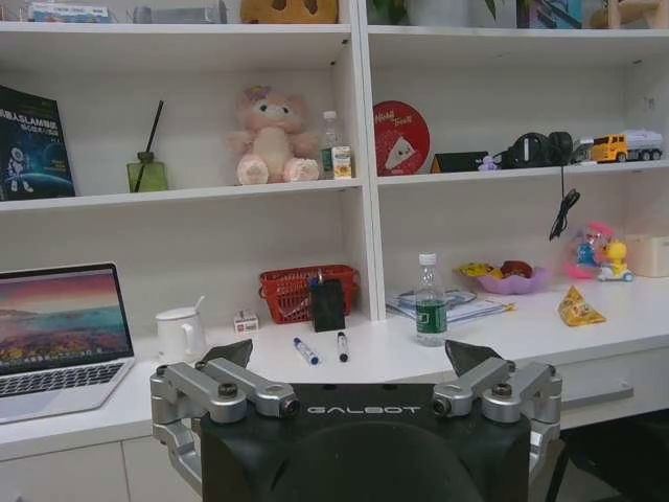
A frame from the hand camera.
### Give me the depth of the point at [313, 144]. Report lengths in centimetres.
106.1 cm.

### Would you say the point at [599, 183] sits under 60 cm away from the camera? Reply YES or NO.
NO.

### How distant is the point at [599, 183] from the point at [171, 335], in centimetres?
139.9 cm.

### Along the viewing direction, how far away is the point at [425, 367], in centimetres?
70.1 cm.

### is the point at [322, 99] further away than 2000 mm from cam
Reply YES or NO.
NO.

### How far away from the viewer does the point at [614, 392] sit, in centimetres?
73.0 cm.

